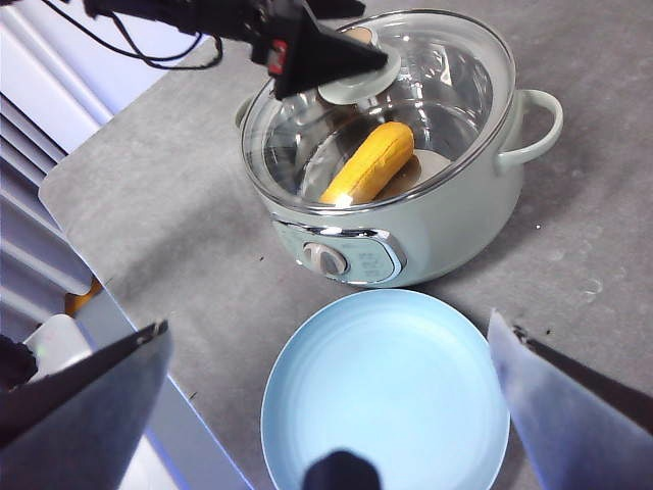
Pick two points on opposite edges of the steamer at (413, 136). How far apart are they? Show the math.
Real span ≈ 23.5 cm
Endpoints: (280, 238), (514, 60)
Span in pixels = √((514 − 280)² + (238 − 60)²) = 294 px
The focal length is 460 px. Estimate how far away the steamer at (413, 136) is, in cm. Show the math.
Depth = focal length × real span / span in pixels = 460 × 23.5 / 294 = 36.8 cm
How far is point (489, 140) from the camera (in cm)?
33.0
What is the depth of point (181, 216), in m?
0.61
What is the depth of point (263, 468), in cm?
39.2
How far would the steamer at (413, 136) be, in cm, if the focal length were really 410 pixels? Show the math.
Depth = focal length × real span / span in pixels = 410 × 23.5 / 294 = 32.8 cm
